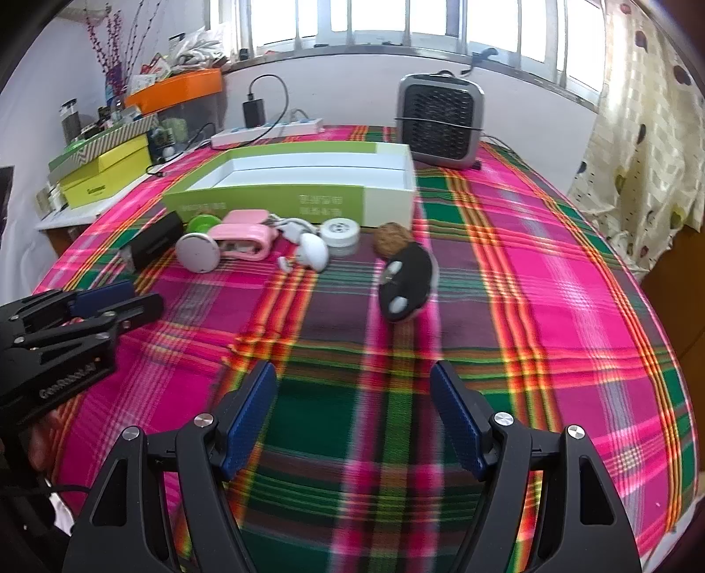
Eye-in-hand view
Of point (361, 364) and point (250, 504), the one farther from the camera is point (361, 364).
In camera coordinates, point (558, 175) has a depth of 530 mm.
In camera coordinates, point (461, 218) has a depth of 228 mm.
The image puts point (412, 190) at a depth of 182 mm.
When point (239, 382) and point (490, 107) are compared by camera distance, the farther is point (490, 107).
The 3D distance between point (412, 190) and point (239, 382) comes to 166 mm.
As the crow flies, point (490, 107) to point (461, 218) is 514 mm.
